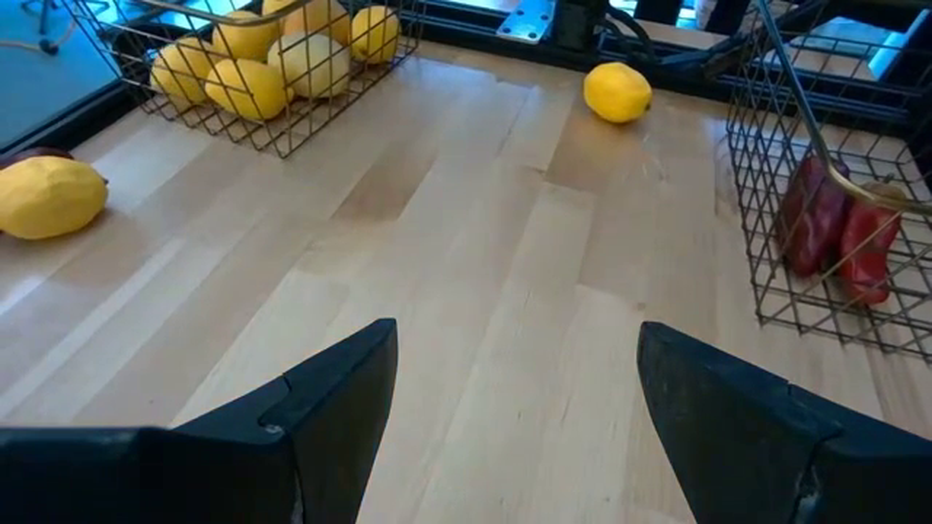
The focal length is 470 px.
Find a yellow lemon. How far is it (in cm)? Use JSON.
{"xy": [616, 88], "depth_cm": 42.8}
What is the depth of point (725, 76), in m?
0.50
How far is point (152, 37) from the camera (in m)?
0.44
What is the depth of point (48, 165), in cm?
31.2
